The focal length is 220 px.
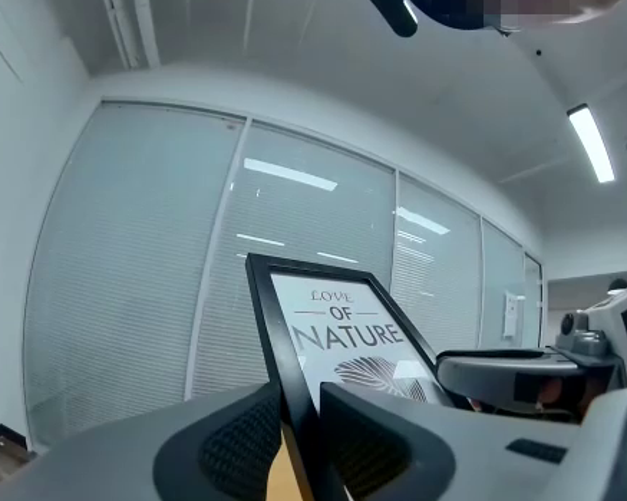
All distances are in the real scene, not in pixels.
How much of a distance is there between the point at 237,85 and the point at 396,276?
1759mm

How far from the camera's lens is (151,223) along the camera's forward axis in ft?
3.249

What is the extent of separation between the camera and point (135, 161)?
1016 millimetres

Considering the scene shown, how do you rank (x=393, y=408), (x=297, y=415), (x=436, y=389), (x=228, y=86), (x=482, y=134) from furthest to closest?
(x=482, y=134) → (x=228, y=86) → (x=436, y=389) → (x=297, y=415) → (x=393, y=408)

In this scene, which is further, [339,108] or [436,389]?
[339,108]

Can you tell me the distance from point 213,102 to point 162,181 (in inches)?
25.92

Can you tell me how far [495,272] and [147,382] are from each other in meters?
2.987

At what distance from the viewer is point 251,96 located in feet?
4.438

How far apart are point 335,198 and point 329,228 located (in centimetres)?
21.4

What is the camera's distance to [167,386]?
2.743ft

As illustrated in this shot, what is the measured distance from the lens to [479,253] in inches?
71.83

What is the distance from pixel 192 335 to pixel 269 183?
0.950m

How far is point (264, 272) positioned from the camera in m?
0.152

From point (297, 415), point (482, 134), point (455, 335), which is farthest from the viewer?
point (482, 134)

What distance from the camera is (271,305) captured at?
13.4cm

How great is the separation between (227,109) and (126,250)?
1059mm

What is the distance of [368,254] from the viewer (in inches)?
54.42

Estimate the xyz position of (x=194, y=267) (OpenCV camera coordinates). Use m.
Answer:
(-0.614, 0.079, 1.023)

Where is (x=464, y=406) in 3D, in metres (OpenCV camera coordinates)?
(0.112, 0.110, 0.116)

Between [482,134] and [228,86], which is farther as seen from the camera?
[482,134]

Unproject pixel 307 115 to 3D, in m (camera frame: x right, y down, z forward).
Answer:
(-0.033, -0.984, 1.469)

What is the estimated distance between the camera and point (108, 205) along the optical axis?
91.8 centimetres

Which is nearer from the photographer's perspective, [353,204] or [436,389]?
[436,389]
